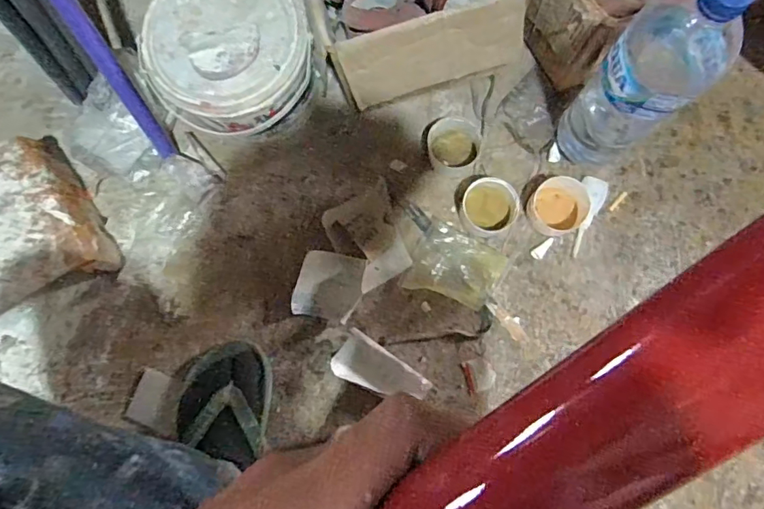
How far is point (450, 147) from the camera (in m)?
0.620
